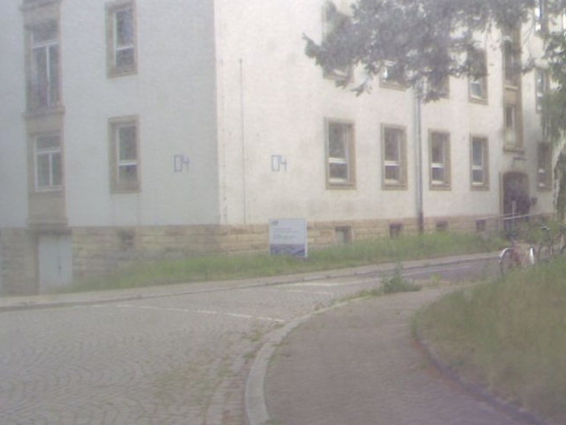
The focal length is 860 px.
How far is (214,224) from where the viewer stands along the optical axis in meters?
24.9

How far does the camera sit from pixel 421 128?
1247 inches

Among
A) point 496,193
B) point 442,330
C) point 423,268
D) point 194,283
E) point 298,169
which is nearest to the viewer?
point 442,330

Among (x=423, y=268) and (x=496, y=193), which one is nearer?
(x=423, y=268)

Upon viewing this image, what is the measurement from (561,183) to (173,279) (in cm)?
2339

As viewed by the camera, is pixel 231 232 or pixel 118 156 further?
pixel 118 156

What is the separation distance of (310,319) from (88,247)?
61.8ft

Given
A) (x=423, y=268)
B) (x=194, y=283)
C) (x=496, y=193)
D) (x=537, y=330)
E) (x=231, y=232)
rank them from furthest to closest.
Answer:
(x=496, y=193) > (x=231, y=232) > (x=423, y=268) > (x=194, y=283) > (x=537, y=330)

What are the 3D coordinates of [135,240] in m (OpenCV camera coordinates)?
(-4.38, 0.80, 27.58)

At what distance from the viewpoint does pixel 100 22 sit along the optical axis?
28.5 meters

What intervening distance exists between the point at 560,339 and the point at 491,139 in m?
29.8

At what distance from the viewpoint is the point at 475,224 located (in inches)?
1357

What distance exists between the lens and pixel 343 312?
12.1 meters

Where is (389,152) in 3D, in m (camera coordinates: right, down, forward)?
(4.07, -2.18, 32.21)

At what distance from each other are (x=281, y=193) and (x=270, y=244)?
154cm

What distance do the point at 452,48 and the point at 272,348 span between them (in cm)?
432

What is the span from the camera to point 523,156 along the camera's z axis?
3751cm

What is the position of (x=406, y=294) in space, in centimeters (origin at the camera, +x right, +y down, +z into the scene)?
(213, 135, 1462)

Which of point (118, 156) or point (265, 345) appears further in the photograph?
point (118, 156)

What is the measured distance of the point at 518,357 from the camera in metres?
6.81

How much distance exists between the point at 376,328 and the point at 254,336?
1513 millimetres

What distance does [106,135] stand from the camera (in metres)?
28.4

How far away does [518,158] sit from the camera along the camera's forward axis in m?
36.7
